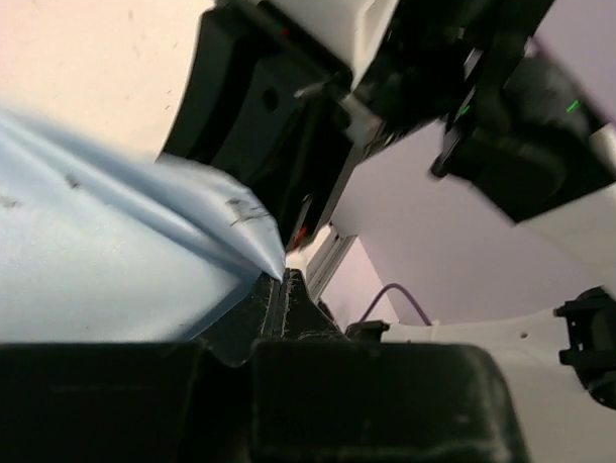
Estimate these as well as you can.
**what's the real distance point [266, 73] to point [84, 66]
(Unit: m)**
Estimated: 0.360 m.

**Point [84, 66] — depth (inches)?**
About 15.4 in from the camera.

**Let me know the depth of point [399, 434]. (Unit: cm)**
That's 3.0 cm.

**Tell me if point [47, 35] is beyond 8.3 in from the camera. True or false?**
True

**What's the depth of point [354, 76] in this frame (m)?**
Estimated at 0.133 m.

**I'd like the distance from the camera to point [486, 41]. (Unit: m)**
I'd say 0.183 m.

